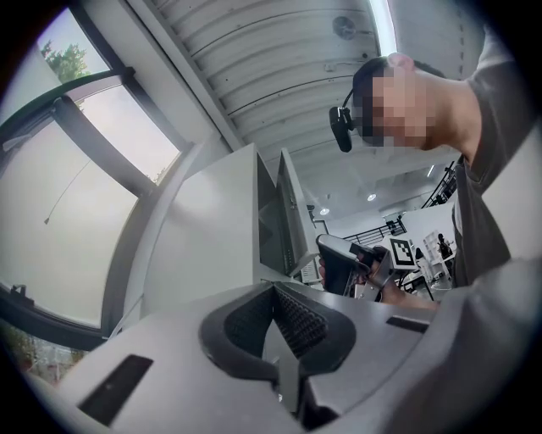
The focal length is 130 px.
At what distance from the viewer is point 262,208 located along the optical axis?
0.680 meters

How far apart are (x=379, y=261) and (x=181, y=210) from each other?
0.575m

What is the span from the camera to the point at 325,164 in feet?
5.815

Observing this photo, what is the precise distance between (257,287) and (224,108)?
64.42 inches

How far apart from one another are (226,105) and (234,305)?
1.640 meters

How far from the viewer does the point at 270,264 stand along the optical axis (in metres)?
0.488

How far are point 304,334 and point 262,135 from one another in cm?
170.2

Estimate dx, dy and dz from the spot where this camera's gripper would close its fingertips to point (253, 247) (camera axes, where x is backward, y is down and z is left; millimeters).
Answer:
(-116, 1, 39)

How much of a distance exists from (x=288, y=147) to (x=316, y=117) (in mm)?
508

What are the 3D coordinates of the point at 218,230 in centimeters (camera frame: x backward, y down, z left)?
(-27.8, 3.0, 12.0)

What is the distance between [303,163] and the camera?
1745mm

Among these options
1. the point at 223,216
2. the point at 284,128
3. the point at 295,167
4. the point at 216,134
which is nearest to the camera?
the point at 223,216

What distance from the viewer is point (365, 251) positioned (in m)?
0.193

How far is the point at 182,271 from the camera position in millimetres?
256

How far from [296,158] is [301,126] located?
451 millimetres

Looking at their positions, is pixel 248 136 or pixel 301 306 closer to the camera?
pixel 301 306

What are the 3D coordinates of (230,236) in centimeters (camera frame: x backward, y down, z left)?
(-25.3, 4.1, 8.2)

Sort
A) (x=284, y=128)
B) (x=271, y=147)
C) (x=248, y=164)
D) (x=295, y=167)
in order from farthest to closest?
(x=295, y=167)
(x=271, y=147)
(x=284, y=128)
(x=248, y=164)

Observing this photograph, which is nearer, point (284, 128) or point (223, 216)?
point (223, 216)

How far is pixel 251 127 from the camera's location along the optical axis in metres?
1.299

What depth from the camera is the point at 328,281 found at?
24.0 cm

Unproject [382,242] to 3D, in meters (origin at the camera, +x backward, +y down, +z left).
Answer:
(-0.192, 0.048, -0.206)

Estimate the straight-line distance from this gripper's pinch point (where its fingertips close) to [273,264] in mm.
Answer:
396

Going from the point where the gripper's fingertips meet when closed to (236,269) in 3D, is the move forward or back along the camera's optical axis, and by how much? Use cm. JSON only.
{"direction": "forward", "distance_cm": 10.0}

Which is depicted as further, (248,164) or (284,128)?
(284,128)

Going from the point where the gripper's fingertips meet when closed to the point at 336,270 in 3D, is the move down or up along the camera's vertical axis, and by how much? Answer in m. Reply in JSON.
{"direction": "down", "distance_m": 0.057}

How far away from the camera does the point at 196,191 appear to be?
17.31 inches
